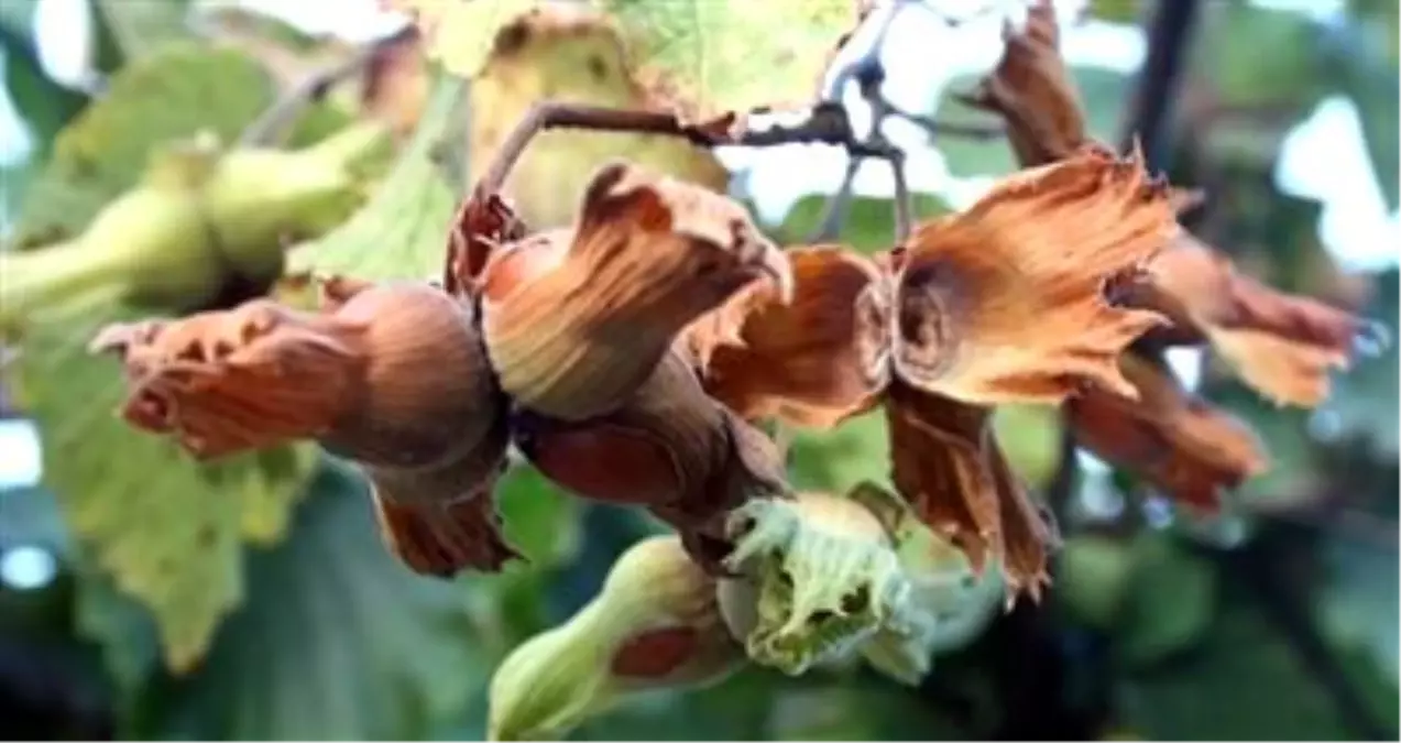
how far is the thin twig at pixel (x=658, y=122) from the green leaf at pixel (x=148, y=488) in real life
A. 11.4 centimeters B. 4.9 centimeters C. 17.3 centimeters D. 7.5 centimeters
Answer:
C
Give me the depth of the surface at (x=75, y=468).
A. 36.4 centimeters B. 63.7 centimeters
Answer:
B
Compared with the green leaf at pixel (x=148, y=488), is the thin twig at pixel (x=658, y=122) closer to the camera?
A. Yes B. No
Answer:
A
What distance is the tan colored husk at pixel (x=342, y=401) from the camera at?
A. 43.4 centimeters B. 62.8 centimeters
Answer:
A
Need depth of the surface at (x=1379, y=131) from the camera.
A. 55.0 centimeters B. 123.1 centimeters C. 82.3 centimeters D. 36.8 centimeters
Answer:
C
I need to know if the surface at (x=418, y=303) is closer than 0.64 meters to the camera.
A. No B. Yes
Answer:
B
